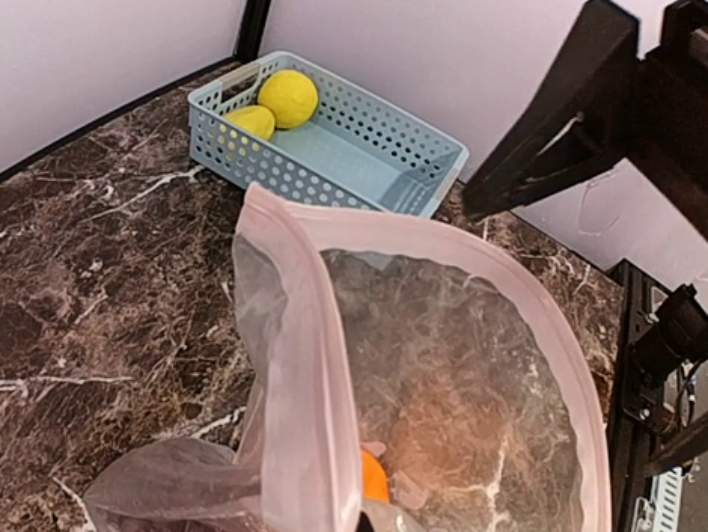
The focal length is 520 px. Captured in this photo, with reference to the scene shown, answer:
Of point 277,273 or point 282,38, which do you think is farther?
point 282,38

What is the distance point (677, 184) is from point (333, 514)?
6.18 inches

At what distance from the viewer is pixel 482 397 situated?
196mm

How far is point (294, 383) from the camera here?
97mm

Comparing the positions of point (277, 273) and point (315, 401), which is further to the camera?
point (277, 273)

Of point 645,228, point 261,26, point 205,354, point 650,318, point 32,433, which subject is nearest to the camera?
point 32,433

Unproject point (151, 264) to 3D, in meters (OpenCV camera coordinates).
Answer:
(-0.194, -0.001, 0.471)

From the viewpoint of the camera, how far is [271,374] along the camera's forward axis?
4.05 inches

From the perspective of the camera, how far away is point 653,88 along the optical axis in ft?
0.495

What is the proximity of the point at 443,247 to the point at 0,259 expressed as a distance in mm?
439

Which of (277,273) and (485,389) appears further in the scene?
(485,389)

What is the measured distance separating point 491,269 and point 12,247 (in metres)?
0.454

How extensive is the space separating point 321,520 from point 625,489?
52.5 cm

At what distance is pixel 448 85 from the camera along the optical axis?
741 millimetres

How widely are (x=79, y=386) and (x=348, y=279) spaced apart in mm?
313

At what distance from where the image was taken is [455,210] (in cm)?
68.7

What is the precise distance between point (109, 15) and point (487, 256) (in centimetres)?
57.8

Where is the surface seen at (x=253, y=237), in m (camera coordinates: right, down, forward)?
(-0.027, -0.008, 0.138)

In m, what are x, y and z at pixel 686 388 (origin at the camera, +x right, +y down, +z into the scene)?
(0.438, 0.160, 0.572)

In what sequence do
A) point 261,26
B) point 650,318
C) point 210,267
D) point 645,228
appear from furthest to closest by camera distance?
point 261,26
point 645,228
point 650,318
point 210,267

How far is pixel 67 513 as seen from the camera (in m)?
0.299

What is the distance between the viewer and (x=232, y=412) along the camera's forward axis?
40.1 centimetres

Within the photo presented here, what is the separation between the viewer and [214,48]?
0.771 m
